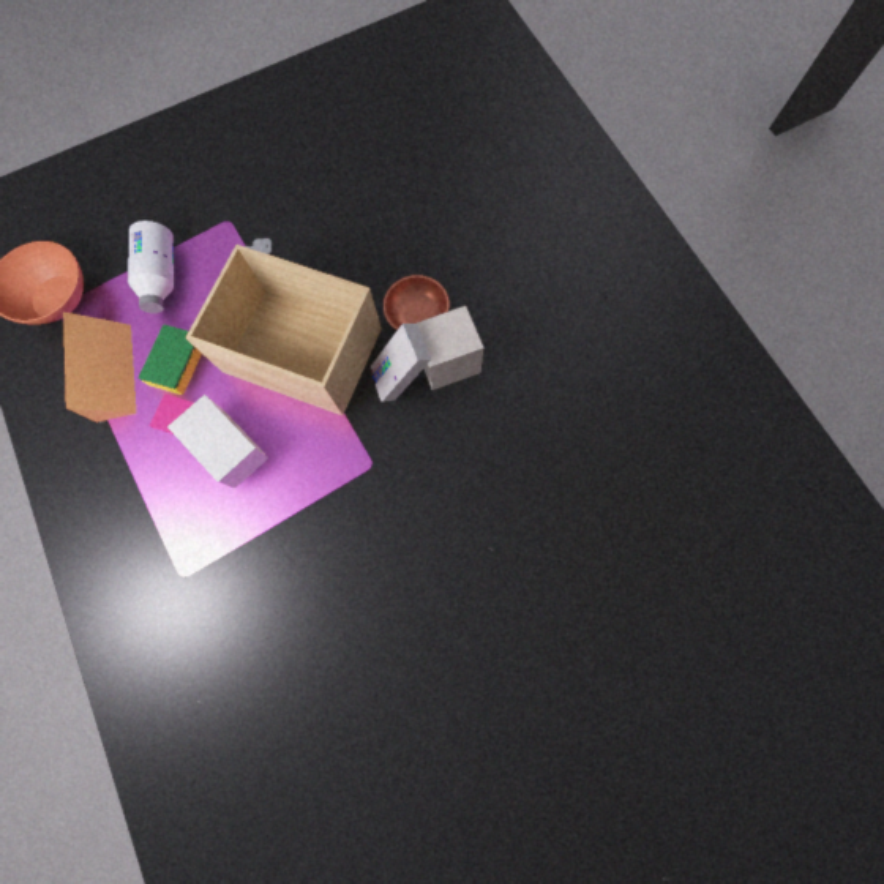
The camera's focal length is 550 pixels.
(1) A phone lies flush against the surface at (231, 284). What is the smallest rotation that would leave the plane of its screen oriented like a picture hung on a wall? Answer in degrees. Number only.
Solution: 0
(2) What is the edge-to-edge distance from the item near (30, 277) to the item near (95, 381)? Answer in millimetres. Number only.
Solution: 22
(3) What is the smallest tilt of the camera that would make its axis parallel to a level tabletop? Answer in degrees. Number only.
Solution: 75
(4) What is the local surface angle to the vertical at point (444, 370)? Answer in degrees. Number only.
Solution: 1
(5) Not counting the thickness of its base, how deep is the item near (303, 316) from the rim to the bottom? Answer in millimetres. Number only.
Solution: 104
